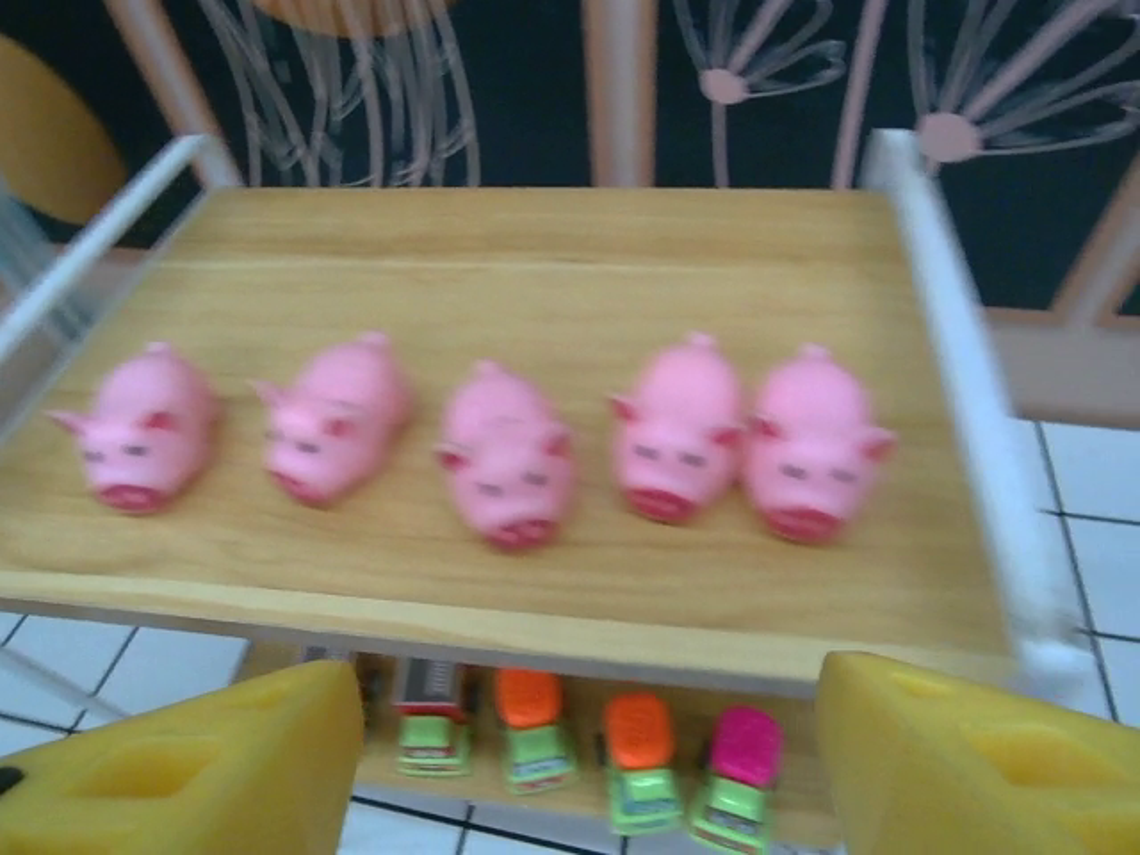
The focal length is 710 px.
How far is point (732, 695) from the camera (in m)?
0.31
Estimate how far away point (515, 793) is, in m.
0.30
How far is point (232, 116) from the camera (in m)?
0.55
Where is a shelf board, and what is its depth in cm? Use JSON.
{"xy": [806, 820], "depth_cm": 28.5}
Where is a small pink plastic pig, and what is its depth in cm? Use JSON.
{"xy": [145, 437], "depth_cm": 18.8}
